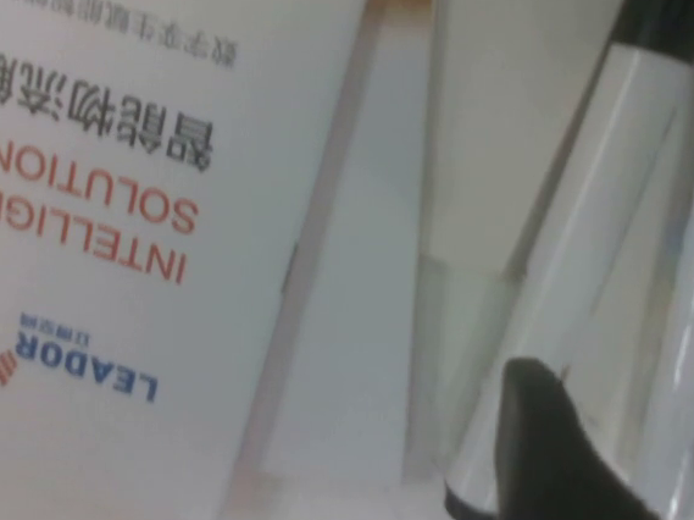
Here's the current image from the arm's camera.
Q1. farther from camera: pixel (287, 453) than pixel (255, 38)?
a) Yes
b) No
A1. a

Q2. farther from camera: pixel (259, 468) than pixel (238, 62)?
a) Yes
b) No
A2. a

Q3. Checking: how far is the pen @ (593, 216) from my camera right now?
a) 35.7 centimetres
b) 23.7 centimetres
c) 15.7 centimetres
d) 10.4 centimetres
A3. c

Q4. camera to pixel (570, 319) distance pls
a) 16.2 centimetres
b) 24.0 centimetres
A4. a

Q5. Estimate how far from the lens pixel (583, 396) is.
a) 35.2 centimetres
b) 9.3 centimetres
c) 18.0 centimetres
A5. c

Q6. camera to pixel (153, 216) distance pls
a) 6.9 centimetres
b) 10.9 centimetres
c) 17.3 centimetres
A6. c

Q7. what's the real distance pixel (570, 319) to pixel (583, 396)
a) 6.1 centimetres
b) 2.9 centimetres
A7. b

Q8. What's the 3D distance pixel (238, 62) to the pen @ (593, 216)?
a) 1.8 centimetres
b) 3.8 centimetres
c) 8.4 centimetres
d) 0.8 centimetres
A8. c

